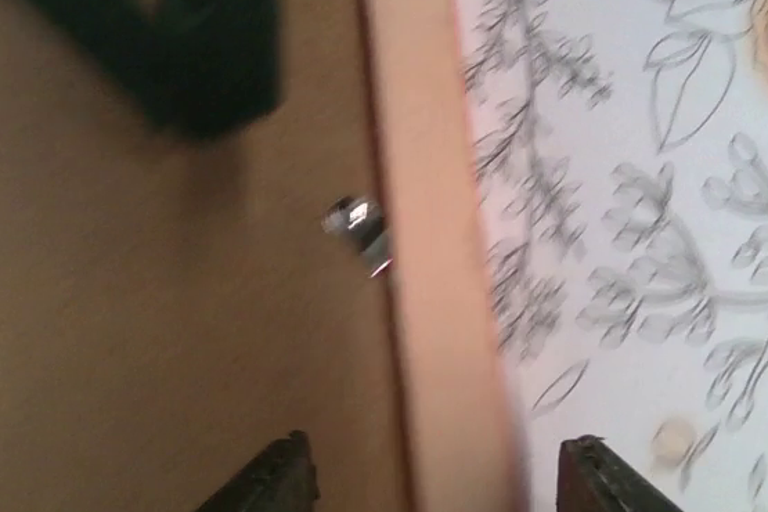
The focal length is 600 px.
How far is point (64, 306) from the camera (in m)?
0.121
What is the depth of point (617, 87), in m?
0.121
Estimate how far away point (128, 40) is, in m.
0.069
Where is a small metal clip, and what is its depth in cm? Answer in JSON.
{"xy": [353, 220], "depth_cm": 11.6}
